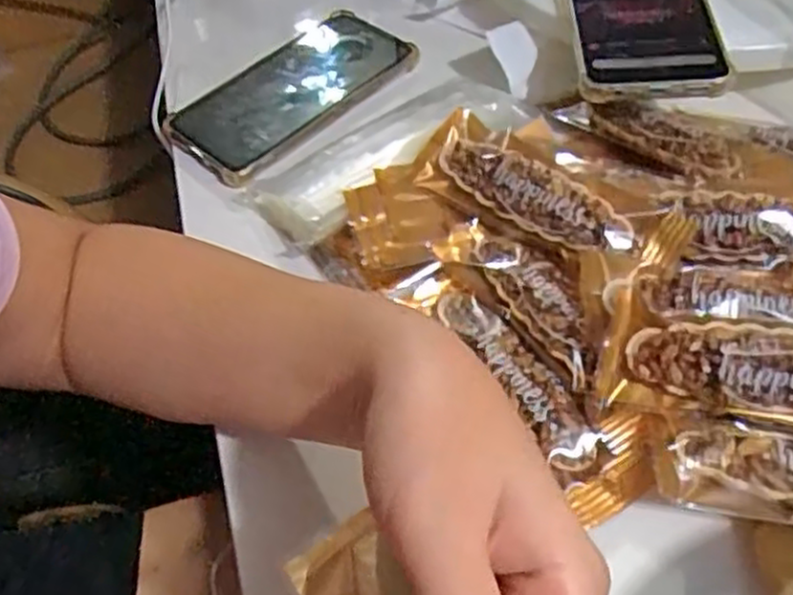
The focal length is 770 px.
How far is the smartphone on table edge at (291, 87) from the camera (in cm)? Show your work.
Edge pixels: (194, 158), (390, 34)
Real span: about 15.1 cm
Span in pixels = sqrt((390 - 194)^2 + (158 - 34)^2) = 232 px
Distance from the camera = focal length * real span / span in pixels = 770 * 15.1 / 232 = 50.1 cm
